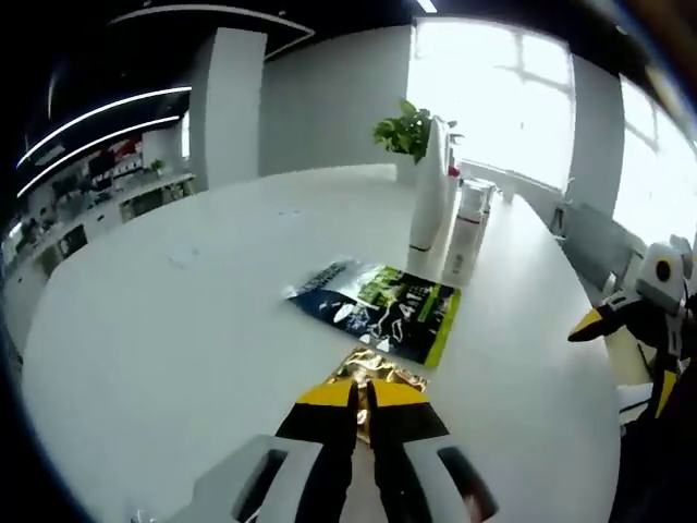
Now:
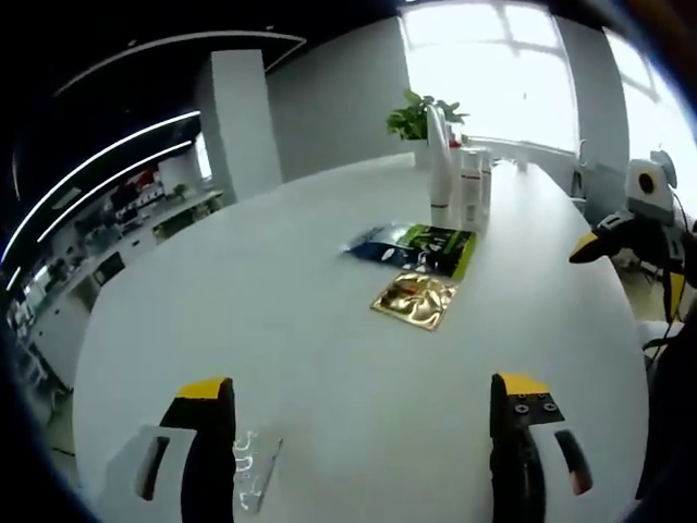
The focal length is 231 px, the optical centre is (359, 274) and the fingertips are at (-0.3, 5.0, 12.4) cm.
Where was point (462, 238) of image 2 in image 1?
[442, 298]
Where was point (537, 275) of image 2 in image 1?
[527, 363]
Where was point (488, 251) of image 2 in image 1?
[471, 320]
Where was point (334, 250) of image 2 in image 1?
[277, 293]
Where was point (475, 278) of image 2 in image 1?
[452, 365]
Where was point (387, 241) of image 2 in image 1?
[345, 290]
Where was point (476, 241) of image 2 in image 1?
[458, 304]
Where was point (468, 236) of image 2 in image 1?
[450, 297]
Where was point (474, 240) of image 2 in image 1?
[456, 302]
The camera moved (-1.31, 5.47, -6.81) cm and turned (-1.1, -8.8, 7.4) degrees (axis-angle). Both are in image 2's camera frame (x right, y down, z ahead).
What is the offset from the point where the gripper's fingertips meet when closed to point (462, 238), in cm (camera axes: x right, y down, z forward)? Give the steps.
In image 1: (442, 298)
Lens distortion: too large to triangulate
Estimated depth ≈ 28.1 cm
Right of the camera ≈ 13.6 cm
Down from the camera ≈ -4.9 cm
From the fingertips = (right, down, depth) - fingertips = (13.6, -4.9, 28.1) - (-0.3, 5.0, 12.4) = (13.9, -9.9, 15.7) cm
Would closing now pinch that exact spot? no
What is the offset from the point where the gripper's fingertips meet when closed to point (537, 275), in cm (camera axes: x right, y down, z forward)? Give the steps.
In image 1: (527, 363)
Lens distortion: too large to triangulate
Estimated depth ≈ 20.3 cm
Right of the camera ≈ 20.0 cm
Down from the camera ≈ 0.0 cm
From the fingertips = (right, down, depth) - fingertips = (20.0, 0.0, 20.3) - (-0.3, 5.0, 12.4) = (20.3, -5.0, 7.9) cm
Would closing now pinch that exact spot? no
